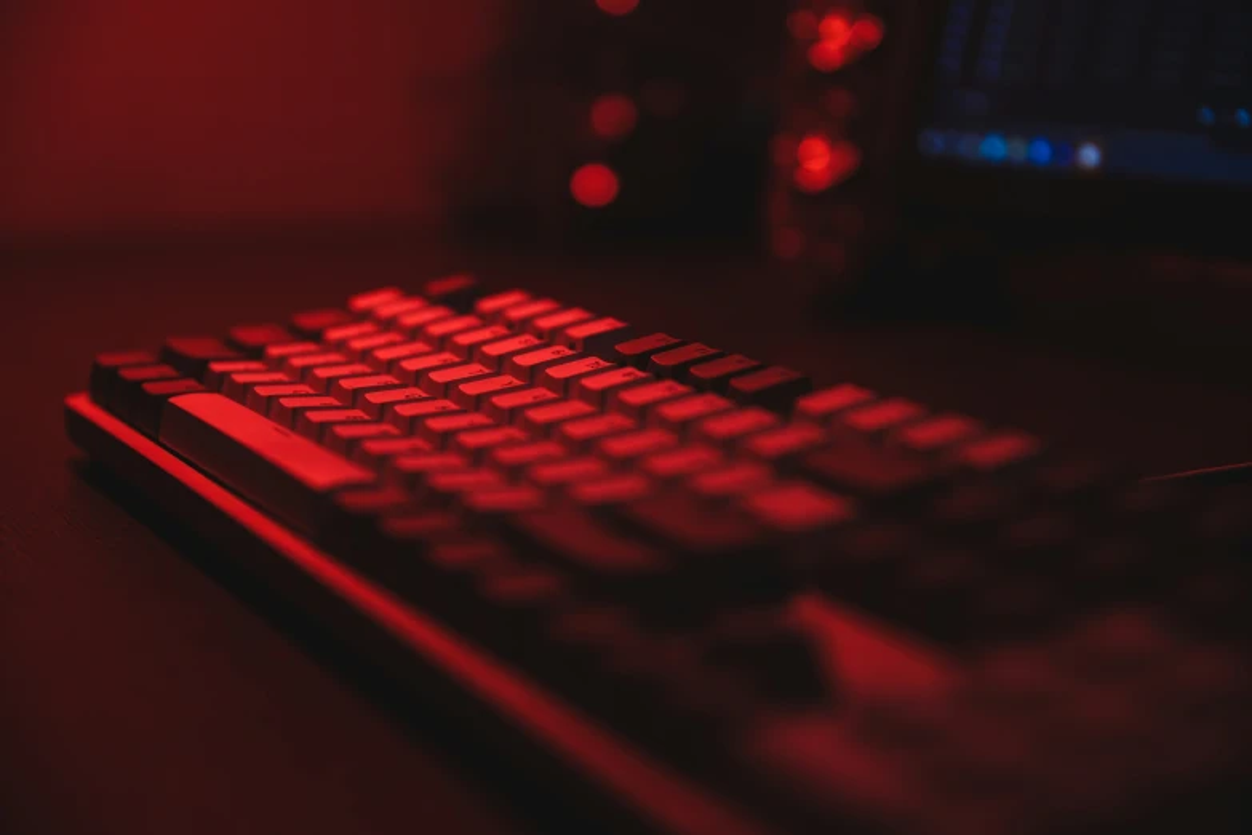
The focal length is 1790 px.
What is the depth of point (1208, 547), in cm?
48.2
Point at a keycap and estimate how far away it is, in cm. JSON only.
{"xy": [258, 458], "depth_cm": 56.5}
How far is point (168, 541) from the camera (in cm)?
60.1
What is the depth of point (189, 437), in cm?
60.3
